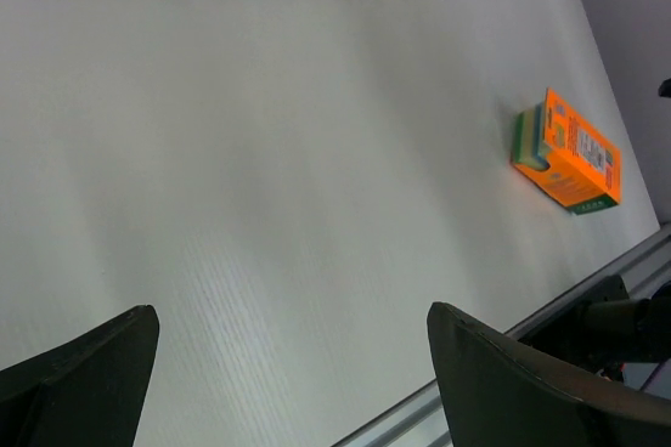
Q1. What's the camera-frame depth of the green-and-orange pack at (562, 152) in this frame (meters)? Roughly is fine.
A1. The green-and-orange pack at (562, 152) sits about 0.46 meters away.

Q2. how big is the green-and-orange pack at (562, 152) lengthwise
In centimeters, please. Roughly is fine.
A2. Somewhere around 14 centimeters.

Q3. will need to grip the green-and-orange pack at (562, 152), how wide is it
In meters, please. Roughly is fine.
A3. Approximately 0.08 meters.

